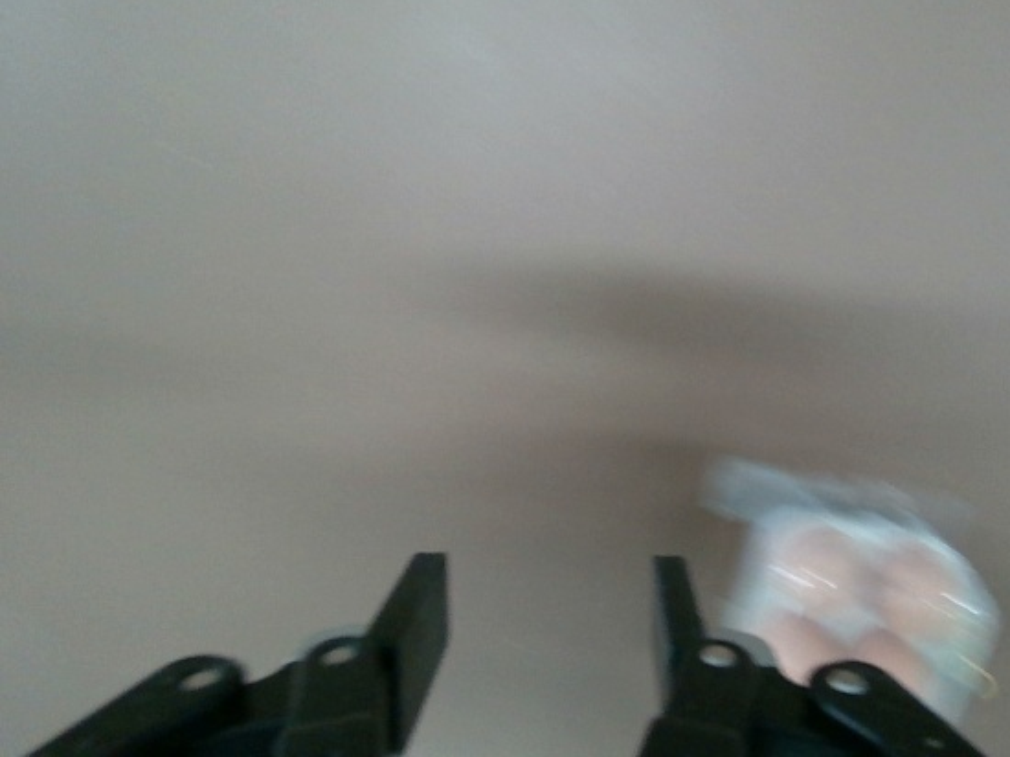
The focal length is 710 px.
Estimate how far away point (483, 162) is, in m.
0.345
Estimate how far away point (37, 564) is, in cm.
39.9
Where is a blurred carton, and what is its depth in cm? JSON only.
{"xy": [856, 577], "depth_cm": 34.8}
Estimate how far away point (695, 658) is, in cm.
11.5
